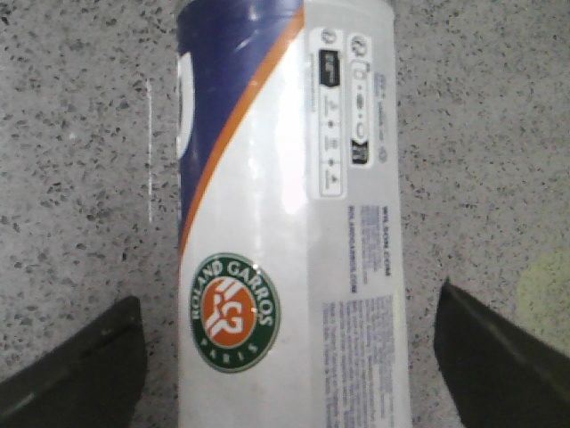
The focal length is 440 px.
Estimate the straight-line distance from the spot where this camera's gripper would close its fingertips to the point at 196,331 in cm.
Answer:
2.5

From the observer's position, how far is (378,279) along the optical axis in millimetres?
115

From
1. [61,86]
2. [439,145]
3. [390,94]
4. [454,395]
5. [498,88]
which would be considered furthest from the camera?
[498,88]

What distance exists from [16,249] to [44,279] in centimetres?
1.3

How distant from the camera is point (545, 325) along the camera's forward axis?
245 millimetres

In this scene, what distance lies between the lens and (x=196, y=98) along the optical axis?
0.116 m

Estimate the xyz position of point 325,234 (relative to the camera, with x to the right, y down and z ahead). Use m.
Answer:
(0.011, 0.008, 0.108)

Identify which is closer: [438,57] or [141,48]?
[141,48]

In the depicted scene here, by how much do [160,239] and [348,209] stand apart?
8.0 centimetres

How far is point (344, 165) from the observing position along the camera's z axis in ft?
0.368

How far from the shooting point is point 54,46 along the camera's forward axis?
0.151 m

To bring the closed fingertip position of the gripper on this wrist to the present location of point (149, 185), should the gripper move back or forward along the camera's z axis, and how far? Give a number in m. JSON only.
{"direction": "forward", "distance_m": 0.044}

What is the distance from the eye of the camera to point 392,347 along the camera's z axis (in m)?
0.116

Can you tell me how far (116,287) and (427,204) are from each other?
0.479 ft

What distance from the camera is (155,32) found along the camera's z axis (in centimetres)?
16.6

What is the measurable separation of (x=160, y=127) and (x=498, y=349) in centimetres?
13.0

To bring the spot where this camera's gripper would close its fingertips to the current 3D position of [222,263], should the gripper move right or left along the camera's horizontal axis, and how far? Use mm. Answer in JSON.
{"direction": "left", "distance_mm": 18}

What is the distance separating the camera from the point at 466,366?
9.9 centimetres

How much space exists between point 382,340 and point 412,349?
10.3cm

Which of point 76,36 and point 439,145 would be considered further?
point 439,145

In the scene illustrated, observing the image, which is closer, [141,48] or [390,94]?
[390,94]

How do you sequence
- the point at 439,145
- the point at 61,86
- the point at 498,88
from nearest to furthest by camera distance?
the point at 61,86 → the point at 439,145 → the point at 498,88

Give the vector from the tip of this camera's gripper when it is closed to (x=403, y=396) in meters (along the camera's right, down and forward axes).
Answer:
(0.029, 0.020, 0.002)

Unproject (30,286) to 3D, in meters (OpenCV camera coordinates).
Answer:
(-0.081, 0.027, 0.143)

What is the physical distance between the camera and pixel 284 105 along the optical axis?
4.27 inches

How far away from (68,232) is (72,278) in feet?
0.051

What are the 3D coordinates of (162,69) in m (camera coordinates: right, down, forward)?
(-0.045, -0.051, 0.166)
